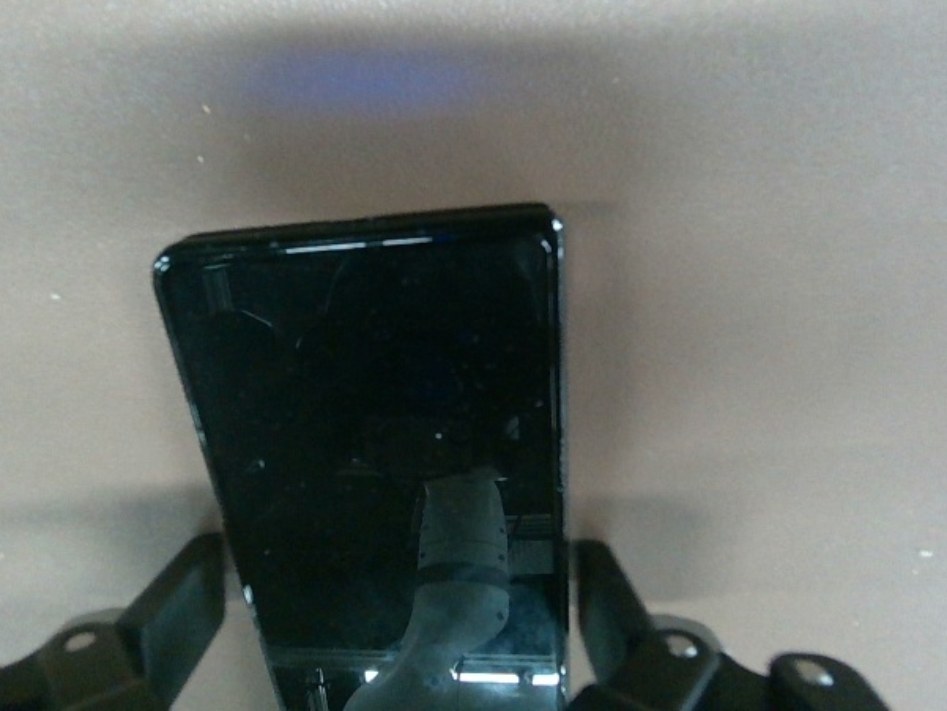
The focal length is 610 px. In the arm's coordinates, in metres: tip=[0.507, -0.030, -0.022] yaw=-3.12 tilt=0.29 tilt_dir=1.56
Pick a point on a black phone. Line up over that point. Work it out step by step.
Black phone: at (380, 442)
Going straight down, the gripper lands at: (406, 557)
Gap right in the picture ~ -0.001 m
Gap up in the picture ~ 0.055 m
Picture right, in the arm's axes = (cos(yaw), sin(yaw)) = (cos(-3.12), sin(-3.12)) = (-1.000, -0.022)
Picture up, in the arm's axes = (-sin(yaw), cos(yaw)) = (0.022, -1.000)
Move = gap right * picture right + gap up * picture up = -0.001 * (-1.000, -0.022) + 0.055 * (0.022, -1.000) = (0.002, -0.055) m
New position = tip + move = (0.507, -0.030) + (0.002, -0.055) = (0.509, -0.085) m
Distance to move = sqrt(0.002**2 + (-0.055)**2) = 0.055 m
Lined up before the move (within 0.02 m)? 0.055 >= 0.02, so no
